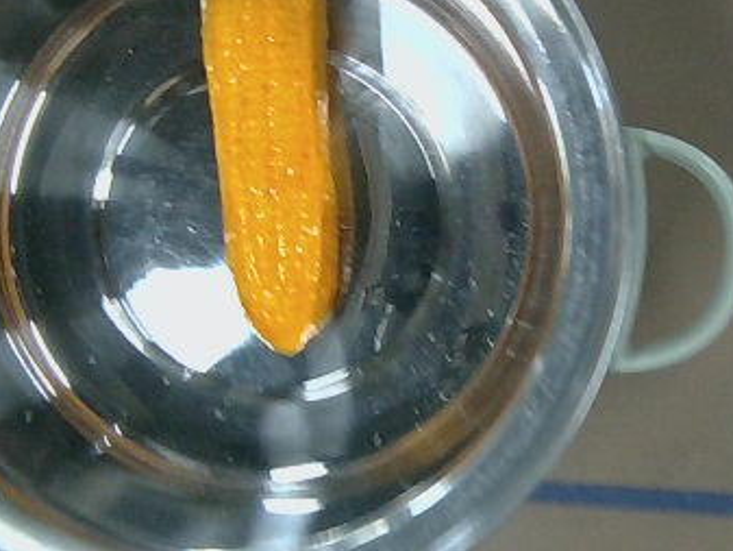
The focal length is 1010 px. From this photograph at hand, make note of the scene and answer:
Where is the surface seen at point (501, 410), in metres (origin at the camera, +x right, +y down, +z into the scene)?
(0.039, 0.040, 0.294)

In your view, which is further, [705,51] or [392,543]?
[705,51]

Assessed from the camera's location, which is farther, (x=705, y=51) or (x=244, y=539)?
(x=705, y=51)

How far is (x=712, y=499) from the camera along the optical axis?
0.402 metres

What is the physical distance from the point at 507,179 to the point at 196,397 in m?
0.141

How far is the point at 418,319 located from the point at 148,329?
10.0 cm

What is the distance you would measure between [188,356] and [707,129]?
0.222 m

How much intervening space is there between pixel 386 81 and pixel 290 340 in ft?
0.331

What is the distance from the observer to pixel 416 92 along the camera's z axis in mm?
364

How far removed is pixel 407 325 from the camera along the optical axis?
1.228 feet

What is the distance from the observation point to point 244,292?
0.338 meters

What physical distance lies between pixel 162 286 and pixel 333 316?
0.213 ft

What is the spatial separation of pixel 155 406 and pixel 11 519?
8.1cm

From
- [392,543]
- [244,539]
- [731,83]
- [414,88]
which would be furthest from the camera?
[731,83]

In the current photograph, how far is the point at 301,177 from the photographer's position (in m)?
0.329

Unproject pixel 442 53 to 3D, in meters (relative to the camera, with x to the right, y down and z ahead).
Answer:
(0.027, -0.078, 0.351)

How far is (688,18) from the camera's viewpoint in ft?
1.281

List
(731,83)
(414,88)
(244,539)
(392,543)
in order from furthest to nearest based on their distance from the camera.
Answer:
(731,83), (414,88), (244,539), (392,543)

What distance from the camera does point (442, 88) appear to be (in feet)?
1.172

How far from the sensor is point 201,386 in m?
0.386

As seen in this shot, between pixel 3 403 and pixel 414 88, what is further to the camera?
pixel 414 88

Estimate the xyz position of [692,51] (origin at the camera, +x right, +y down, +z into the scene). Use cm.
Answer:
(13.1, -9.1, 39.1)

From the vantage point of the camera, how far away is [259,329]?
1.127 feet
